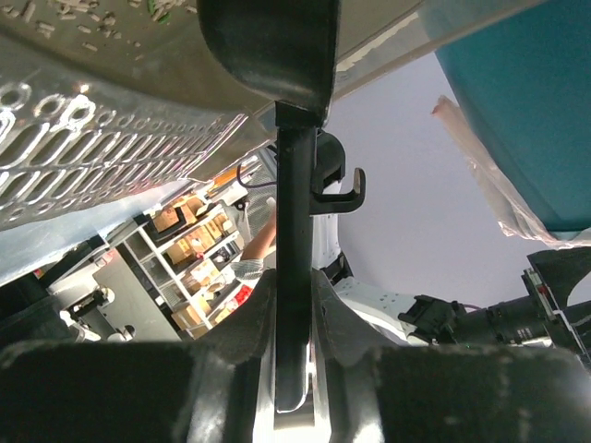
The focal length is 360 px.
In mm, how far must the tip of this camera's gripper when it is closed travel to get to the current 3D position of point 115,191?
89

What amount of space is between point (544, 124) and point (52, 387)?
1.063 ft

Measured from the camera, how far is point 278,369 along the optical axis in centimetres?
11.9

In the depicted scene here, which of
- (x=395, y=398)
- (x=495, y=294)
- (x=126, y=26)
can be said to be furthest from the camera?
(x=495, y=294)

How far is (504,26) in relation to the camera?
10.02 inches

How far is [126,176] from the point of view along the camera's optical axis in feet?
0.508

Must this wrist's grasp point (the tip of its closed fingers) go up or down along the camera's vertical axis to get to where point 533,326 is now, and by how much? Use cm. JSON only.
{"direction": "down", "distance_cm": 10.7}

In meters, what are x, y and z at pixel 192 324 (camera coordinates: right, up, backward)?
(-1.118, -1.054, -3.791)

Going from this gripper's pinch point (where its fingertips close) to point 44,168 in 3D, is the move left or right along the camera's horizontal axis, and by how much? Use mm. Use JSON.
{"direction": "left", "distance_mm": 71}

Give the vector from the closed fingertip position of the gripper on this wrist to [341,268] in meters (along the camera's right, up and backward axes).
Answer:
(0.087, -0.070, -0.573)

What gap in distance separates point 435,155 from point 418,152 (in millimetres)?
35

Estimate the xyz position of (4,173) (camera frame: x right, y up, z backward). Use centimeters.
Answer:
(-7.4, 1.3, -9.0)

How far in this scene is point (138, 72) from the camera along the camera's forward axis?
229mm

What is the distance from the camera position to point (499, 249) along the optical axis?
0.795 metres

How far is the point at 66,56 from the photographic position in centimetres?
7.6

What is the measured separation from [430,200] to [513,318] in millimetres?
400

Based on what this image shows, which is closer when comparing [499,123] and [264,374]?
[264,374]

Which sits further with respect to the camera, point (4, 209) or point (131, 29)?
point (131, 29)

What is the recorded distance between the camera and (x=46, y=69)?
71mm

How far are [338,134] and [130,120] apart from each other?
76.0 centimetres

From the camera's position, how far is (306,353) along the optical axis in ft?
0.393

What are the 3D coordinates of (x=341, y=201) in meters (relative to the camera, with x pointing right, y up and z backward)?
(0.015, 0.008, -0.127)

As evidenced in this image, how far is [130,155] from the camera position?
0.141 metres

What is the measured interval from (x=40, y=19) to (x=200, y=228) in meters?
3.948

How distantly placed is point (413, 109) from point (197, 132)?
67.8 centimetres

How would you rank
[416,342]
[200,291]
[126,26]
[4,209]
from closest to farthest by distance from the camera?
1. [4,209]
2. [126,26]
3. [416,342]
4. [200,291]

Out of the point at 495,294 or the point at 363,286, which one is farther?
the point at 495,294
